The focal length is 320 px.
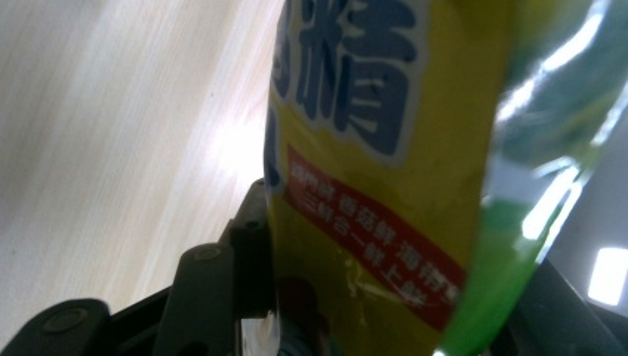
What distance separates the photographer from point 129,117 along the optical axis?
19.0cm

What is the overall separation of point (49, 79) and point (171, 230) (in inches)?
5.19

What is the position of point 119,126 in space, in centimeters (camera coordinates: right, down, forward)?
(-11.2, -3.0, 18.5)

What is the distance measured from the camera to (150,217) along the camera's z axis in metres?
0.226

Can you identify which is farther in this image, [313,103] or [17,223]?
[17,223]

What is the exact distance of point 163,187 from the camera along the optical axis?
22.8 cm

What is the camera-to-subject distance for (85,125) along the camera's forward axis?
0.168 metres

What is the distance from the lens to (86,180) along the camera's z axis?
0.178m

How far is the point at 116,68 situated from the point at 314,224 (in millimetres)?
165

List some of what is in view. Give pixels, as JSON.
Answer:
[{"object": "printed film", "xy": [371, 149]}]

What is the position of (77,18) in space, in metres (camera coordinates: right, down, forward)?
(-0.111, -0.075, 0.151)

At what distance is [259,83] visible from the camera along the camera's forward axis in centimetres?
28.9

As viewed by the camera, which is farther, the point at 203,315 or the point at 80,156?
the point at 80,156

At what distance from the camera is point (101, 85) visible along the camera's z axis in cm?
17.0

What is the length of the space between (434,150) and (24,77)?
176mm

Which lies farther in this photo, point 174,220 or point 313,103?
point 174,220

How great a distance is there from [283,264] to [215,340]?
0.027m

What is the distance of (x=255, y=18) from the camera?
0.258 meters
